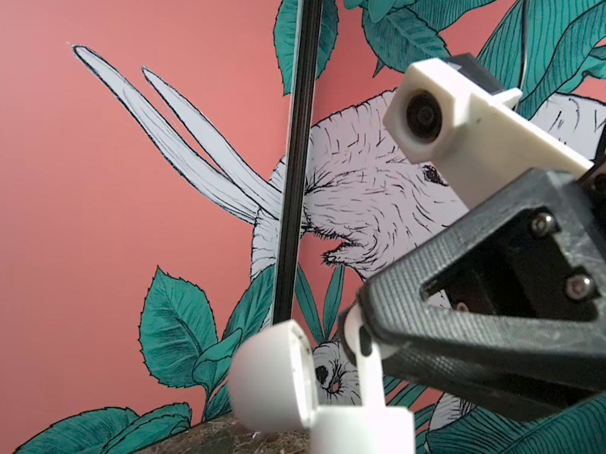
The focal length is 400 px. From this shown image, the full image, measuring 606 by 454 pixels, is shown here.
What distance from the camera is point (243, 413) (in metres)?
0.082

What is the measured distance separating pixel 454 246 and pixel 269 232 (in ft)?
2.618

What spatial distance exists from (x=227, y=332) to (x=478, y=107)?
741 millimetres

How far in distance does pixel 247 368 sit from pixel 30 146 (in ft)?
1.961

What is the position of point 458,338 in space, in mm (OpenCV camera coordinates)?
(40, 27, 97)

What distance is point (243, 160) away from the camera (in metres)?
0.836

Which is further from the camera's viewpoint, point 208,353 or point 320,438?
point 208,353

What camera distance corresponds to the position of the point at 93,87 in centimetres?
62.5

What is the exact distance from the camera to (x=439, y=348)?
0.097 m

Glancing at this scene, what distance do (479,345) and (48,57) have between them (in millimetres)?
645

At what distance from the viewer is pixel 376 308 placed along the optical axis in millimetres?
99

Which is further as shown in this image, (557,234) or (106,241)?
(106,241)

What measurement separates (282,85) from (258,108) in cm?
8.5

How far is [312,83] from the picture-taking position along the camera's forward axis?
923 millimetres

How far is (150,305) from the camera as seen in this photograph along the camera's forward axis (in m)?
0.701

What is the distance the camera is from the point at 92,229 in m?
0.628

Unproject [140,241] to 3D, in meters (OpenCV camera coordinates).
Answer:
(-0.252, 0.026, 0.684)

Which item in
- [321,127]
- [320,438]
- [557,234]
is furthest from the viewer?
[321,127]

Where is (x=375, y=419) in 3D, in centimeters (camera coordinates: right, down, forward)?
(1.3, 3.3, 6.9)

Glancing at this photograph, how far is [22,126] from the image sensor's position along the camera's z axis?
0.563 meters

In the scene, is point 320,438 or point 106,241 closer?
point 320,438

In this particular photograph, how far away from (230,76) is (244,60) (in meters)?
0.046

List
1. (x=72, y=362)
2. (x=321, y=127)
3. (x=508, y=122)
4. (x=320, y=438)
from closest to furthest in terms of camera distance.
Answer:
(x=320, y=438)
(x=508, y=122)
(x=72, y=362)
(x=321, y=127)
